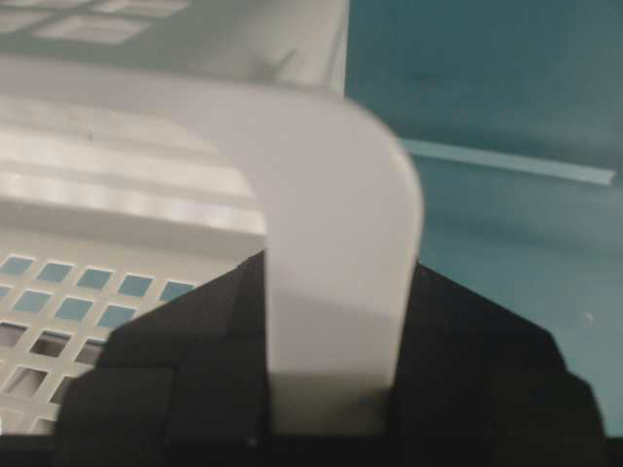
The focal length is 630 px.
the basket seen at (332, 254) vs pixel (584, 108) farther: pixel (584, 108)
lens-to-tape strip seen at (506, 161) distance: 21.8 inches
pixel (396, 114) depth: 21.8 inches
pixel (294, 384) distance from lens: 3.6 inches
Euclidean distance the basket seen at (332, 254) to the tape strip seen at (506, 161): 19.9 inches
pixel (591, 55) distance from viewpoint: 19.8 inches
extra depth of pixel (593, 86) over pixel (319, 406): 16.5 inches
